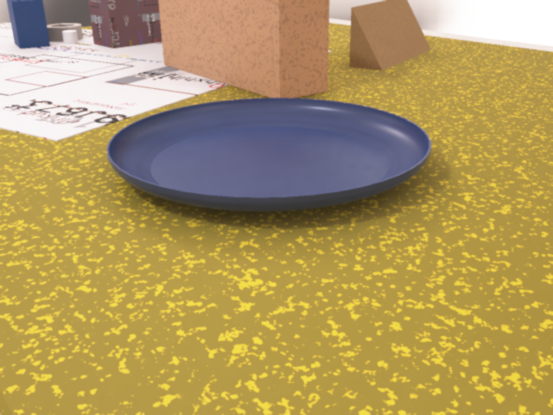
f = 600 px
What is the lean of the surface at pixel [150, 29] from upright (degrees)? 0
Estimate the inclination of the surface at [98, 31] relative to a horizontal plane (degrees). 90
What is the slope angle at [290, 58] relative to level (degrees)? 90
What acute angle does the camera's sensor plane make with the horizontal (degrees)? 66
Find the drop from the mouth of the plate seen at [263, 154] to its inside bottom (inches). 0.6
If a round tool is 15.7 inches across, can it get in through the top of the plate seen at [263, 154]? No.
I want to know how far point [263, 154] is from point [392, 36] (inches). 14.2
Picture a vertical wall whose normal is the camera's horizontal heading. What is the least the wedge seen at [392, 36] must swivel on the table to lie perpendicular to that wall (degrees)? 33
